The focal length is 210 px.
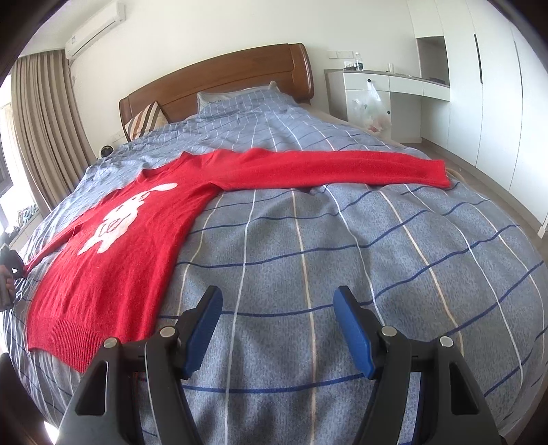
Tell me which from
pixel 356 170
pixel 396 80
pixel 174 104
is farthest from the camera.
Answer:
pixel 174 104

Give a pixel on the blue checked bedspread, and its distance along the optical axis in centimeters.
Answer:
(342,274), 14.7 centimeters

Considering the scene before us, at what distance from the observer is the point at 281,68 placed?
1.33 meters

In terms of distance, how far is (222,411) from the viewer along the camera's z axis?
0.08 metres

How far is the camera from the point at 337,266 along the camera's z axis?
0.15m

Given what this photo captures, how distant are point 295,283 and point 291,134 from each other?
0.40m

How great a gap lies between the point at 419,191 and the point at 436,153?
87.81 inches

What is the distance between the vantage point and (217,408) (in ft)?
0.28

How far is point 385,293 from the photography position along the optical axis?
0.405ft

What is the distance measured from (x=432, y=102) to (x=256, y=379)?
2.49 m

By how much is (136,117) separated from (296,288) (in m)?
2.06

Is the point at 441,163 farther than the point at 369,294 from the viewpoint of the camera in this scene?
Yes

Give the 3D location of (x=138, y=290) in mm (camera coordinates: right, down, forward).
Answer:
(-124, 49, 154)

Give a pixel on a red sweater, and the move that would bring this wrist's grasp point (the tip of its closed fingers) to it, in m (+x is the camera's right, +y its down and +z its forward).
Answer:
[136,239], offset (-0.170, -0.031, 0.086)

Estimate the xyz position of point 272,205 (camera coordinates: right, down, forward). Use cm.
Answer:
(-0.5, -3.2, 22.5)

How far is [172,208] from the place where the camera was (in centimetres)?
26.2

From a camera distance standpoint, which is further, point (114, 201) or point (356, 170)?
point (114, 201)

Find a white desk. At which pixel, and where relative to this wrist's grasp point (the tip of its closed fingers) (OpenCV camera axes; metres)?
(393,92), offset (0.913, -1.154, 1.046)

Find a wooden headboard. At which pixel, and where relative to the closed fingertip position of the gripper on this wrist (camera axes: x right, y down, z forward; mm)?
(223, 81), offset (-439, -1292, 1223)

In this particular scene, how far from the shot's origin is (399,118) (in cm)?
167.8

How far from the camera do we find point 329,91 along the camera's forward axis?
4.985ft
